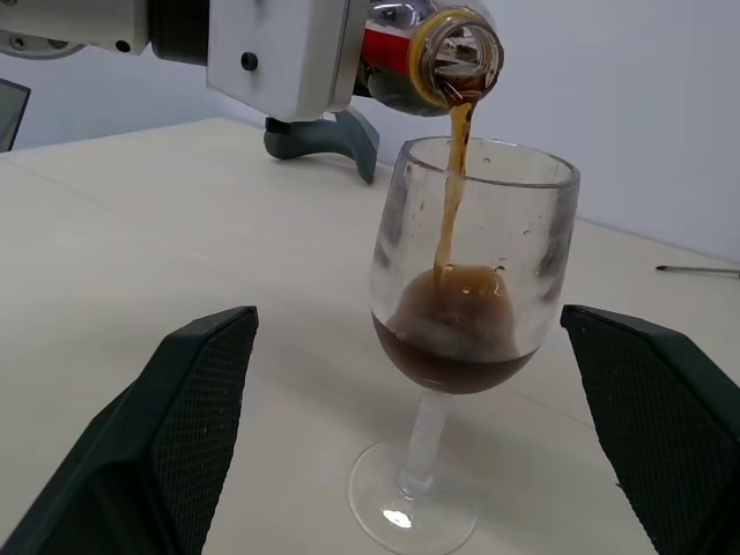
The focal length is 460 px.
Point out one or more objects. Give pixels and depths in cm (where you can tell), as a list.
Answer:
- dark brown cola-like drink [451,347]: 16.6 cm
- small squat clear plastic bottle [434,52]
- clear stemmed wine glass [468,288]

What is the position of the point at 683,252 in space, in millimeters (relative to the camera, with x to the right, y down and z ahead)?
(399, -32, 563)

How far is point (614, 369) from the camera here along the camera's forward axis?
0.273 ft

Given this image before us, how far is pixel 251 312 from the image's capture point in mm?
97

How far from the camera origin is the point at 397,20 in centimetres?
13.9

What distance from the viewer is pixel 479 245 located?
0.15 m

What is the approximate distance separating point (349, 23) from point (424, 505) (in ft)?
0.72

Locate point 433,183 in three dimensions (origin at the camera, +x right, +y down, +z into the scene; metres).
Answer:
(0.022, -0.031, 0.147)

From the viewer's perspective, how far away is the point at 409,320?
0.562 feet

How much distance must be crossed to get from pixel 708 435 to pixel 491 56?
0.12m

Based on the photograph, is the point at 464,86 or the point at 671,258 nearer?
the point at 464,86

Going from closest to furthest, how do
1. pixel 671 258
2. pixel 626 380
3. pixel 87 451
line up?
pixel 87 451
pixel 626 380
pixel 671 258

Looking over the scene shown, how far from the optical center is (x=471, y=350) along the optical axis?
16.6 centimetres

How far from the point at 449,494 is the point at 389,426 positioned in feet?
0.17

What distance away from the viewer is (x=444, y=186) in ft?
0.48

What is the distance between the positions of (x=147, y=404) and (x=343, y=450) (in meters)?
0.21

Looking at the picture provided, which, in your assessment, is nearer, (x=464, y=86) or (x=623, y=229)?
(x=464, y=86)

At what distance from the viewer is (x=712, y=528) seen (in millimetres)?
63
